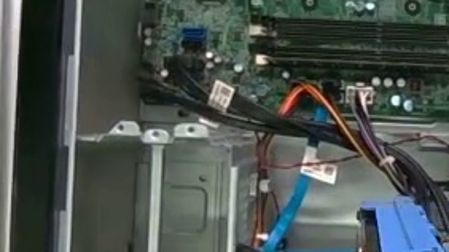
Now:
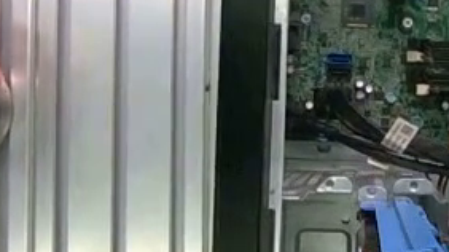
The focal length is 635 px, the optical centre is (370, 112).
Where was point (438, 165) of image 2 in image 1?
[263, 124]
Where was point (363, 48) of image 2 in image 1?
[217, 23]
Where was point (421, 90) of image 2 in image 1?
[259, 60]
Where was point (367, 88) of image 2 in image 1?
[215, 59]
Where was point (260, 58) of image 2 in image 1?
[54, 19]
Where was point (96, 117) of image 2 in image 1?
out of view
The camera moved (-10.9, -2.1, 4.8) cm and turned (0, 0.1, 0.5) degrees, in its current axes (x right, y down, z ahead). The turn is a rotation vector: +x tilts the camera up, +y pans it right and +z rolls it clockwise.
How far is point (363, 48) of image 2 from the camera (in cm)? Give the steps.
Match in image 1: (217, 23)
Lens distortion: small
Without the rotation = (217, 23) rotated by (0, -0.1, -0.5) degrees = (215, 24)
Disparity in x = 215 − 363 = -148 px
Pixels from centre = 215 − 370 = -155 px
Depth = (focal length × move right − pixels from centre × move ahead) / disparity = (635 × (-10.9) − (-155) × 4.8) / (-148) = (-6921.5 − (-744)) / (-148) = -6177.5 / (-148) = 41.7 cm
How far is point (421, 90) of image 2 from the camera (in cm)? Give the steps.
Match in image 1: (259, 60)
Lens distortion: small
Without the rotation = (259, 60) rotated by (0, -0.1, -0.5) degrees = (257, 61)
Disparity in x = 257 − 421 = -164 px
Pixels from centre = 257 − 370 = -113 px
Depth = (focal length × move right − pixels from centre × move ahead) / disparity = (635 × (-10.9) − (-113) × 4.8) / (-164) = (-6921.5 − (-542.4)) / (-164) = -6379.1 / (-164) = 38.9 cm
